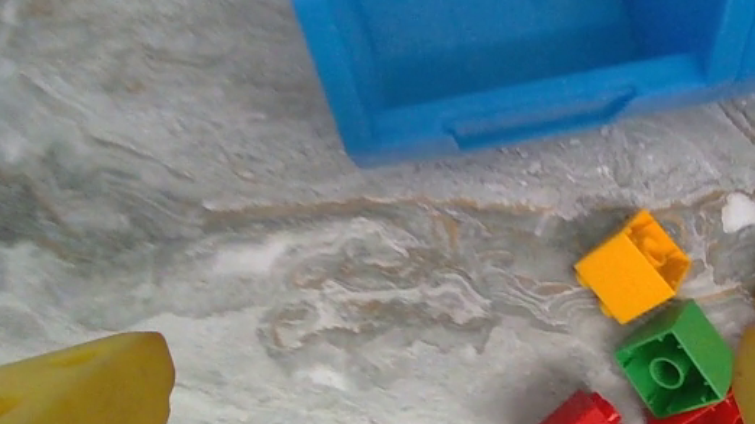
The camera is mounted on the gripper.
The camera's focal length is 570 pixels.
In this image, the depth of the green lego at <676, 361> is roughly 223 millimeters.
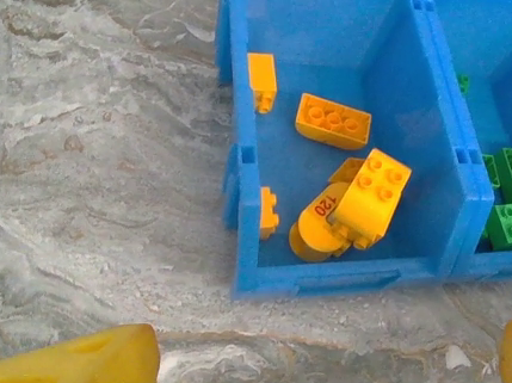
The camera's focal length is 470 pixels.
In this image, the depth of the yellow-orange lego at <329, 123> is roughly 403 millimeters.
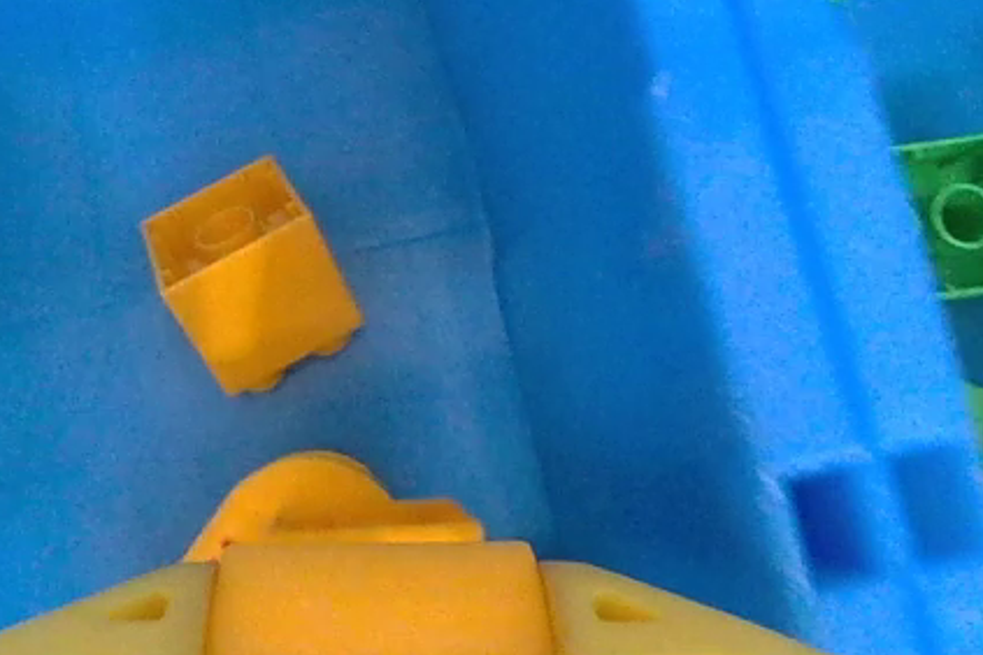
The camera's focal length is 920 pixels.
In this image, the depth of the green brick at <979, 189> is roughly 179 millimeters.
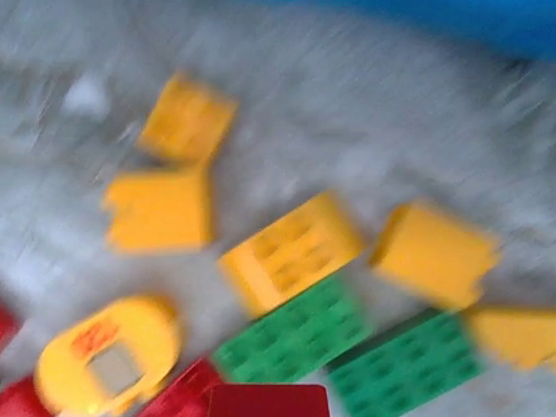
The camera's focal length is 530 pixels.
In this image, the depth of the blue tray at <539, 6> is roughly 182 millimeters.
